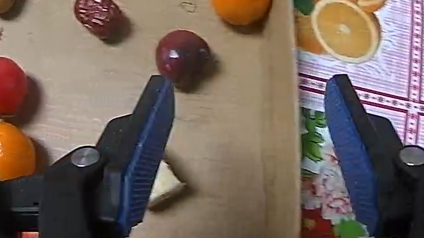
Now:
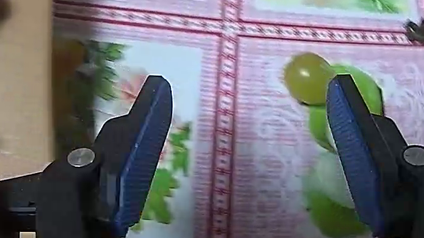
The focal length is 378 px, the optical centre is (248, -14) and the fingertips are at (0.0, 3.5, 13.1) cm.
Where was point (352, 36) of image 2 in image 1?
out of view
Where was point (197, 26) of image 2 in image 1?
[389, 103]
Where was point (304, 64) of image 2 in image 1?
out of view
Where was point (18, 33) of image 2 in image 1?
[233, 93]
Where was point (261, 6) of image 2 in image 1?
out of view
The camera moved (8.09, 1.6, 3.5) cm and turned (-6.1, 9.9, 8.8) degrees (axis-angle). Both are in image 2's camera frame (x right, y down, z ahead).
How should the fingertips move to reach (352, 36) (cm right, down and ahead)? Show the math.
Match in image 1: out of view, so can't triangulate
Depth: about 19.7 cm
Right of the camera: about 5.6 cm
Down from the camera: about 2.7 cm
Offset = (right, down, depth) - fingertips = (5.6, 2.7, 19.7) - (0.0, 3.5, 13.1) = (5.6, -0.8, 6.6) cm
Would the fingertips close on that exact spot? no
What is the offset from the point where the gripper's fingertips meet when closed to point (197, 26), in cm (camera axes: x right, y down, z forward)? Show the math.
Match in image 1: (389, 103)
Lens distortion: too large to triangulate
Depth: about 18.9 cm
Right of the camera = (x - centre x) * depth / focal length = (197 - 248) * 18.9 / 378 = -2.5 cm
Down from the camera = (y - centre y) * depth / focal length = (26 - (-14)) * 18.9 / 378 = 2.0 cm
Offset = (right, down, depth) - fingertips = (-2.5, 2.0, 18.9) - (0.0, 3.5, 13.1) = (-2.5, -1.5, 5.8) cm
Would the fingertips close on that exact spot? no
